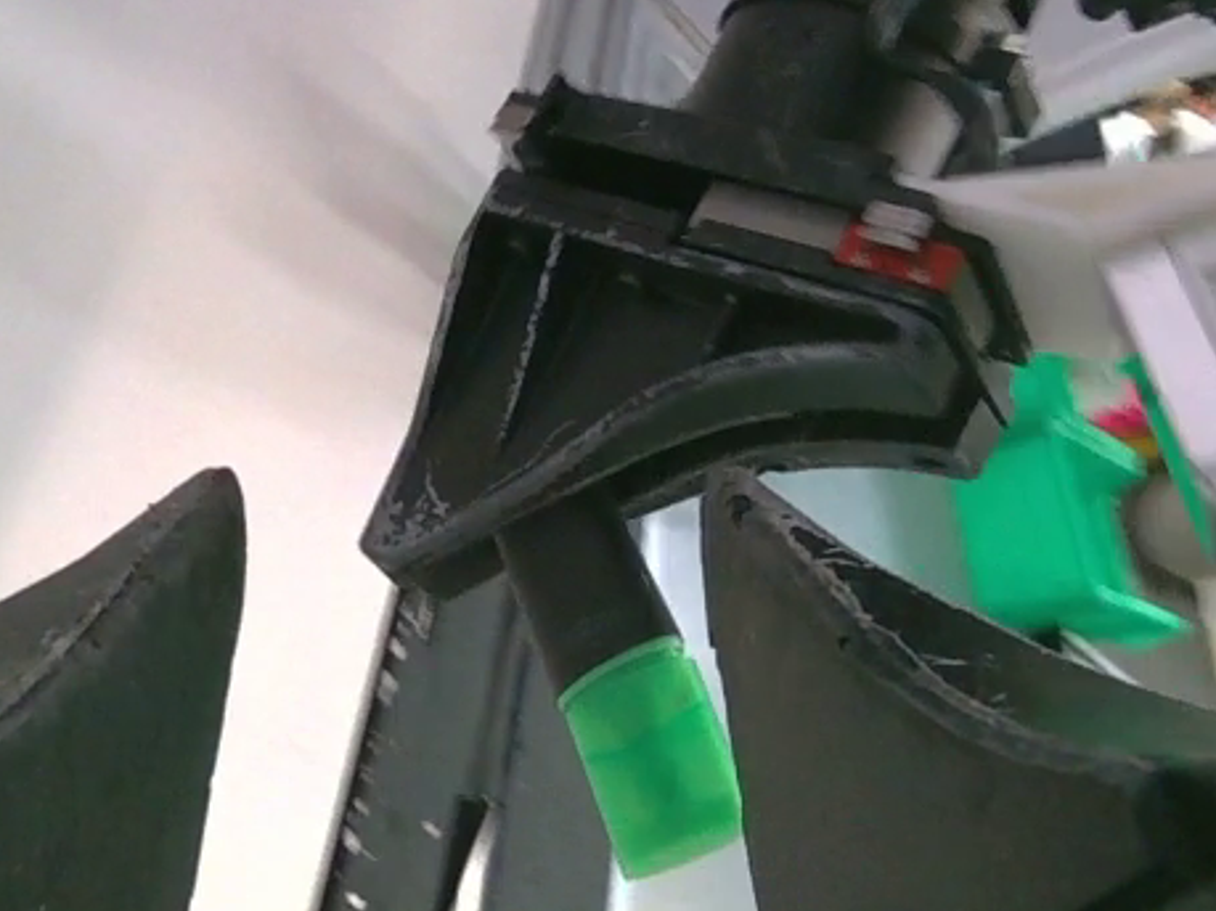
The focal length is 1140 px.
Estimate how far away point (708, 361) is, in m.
0.203
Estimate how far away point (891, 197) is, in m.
0.181
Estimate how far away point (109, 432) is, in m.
0.359
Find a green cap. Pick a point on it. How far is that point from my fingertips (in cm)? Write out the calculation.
Where the fingertips would meet: pixel (473, 492), depth ≈ 14.9 cm
Green cap: pixel (639, 708), depth ≈ 19.9 cm
Forward = object depth - fingertip depth = 19.9 - 14.9 = 5.0 cm
Right of the fingertips ≈ 2.9 cm
Down from the fingertips ≈ 4.4 cm
Straight-line distance = sqrt(forward^2 + right^2 + down^2) = sqrt(5.0^2 + 2.9^2 + 4.4^2) = 7.3 cm
